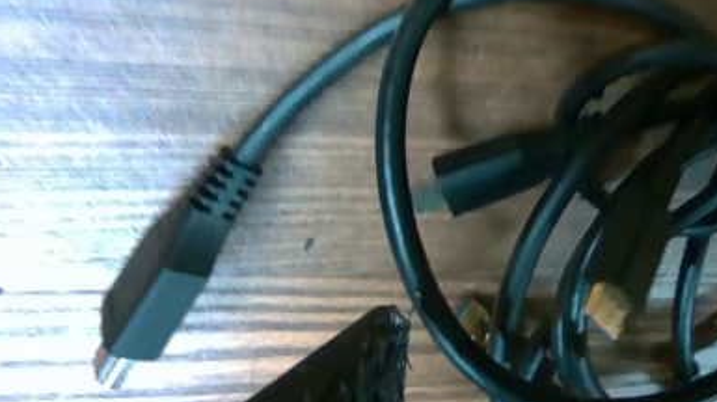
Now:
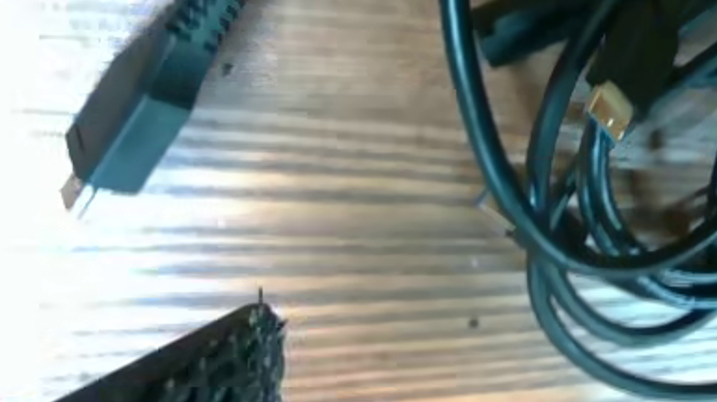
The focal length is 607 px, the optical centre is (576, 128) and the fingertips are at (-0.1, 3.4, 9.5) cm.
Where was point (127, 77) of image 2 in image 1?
[154, 251]
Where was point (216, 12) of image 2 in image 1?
[235, 185]
